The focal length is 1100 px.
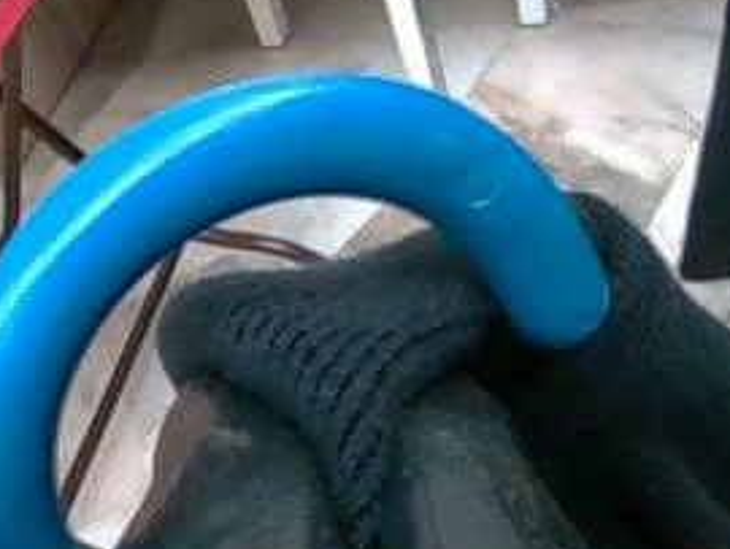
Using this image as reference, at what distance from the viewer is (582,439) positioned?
10.2 centimetres

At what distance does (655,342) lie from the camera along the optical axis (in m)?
0.10

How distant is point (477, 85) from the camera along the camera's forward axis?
5.075 feet

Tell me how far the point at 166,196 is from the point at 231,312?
14 mm

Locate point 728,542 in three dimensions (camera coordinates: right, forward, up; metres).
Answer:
(0.034, 0.108, -0.026)

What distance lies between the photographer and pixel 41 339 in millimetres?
74

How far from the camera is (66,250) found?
2.94 inches

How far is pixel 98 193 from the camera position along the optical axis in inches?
2.98

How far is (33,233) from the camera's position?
7.6 cm

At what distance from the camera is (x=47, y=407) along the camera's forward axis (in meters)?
0.08

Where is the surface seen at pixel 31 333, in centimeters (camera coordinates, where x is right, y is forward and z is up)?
(-2.3, 7.4, -0.4)

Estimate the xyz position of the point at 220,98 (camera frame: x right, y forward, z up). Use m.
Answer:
(-0.010, 0.079, 0.012)

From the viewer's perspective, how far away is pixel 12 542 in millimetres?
77
